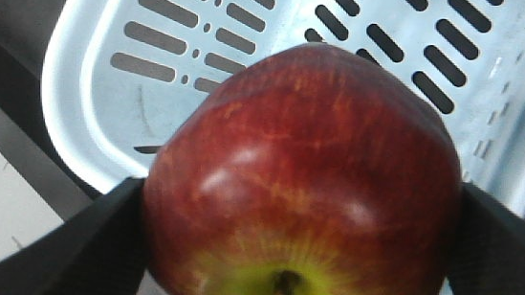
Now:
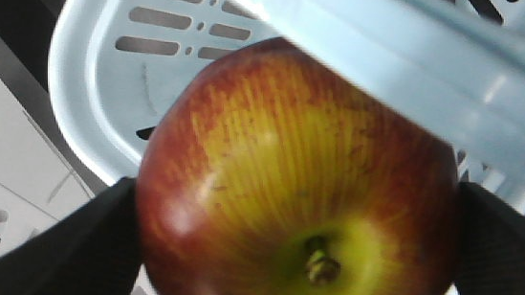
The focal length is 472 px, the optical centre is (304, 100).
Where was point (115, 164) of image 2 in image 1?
[112, 177]
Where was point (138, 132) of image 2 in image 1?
[136, 148]
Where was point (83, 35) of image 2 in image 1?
[78, 49]
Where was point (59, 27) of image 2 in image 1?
[53, 42]
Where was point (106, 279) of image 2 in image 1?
on the gripper
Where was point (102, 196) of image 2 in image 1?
on the gripper
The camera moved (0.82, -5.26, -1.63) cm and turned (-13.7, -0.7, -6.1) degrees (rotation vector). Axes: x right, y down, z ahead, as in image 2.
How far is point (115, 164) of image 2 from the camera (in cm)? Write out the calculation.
Match in image 1: (112, 177)
Lens distortion: small
With the camera's turn undone = (112, 177) rotated by (13.7, 0.7, 6.1) degrees = (119, 43)
Disparity in y = 43 - 164 = -121 px
Pixels from centre = 43 - 100 = -57 px
Depth = (focal length · move down - pixels from centre · move ahead) / disparity = (472 · (-5.26) - (-57) · (-1.63)) / (-121) = (-2482.72 - 92.91) / (-121) = -2575.63 / (-121) = 21.3 cm
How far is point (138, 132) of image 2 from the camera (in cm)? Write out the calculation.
Match in image 1: (136, 148)
Lens distortion: small
With the camera's turn undone = (136, 148) rotated by (13.7, 0.7, 6.1) degrees = (143, 17)
Disparity in y = 17 - 132 = -115 px
Pixels from centre = 17 - 100 = -83 px
Depth = (focal length · move down - pixels from centre · move ahead) / disparity = (472 · (-5.26) - (-83) · (-1.63)) / (-115) = (-2482.72 - 135.29) / (-115) = -2618.01 / (-115) = 22.8 cm
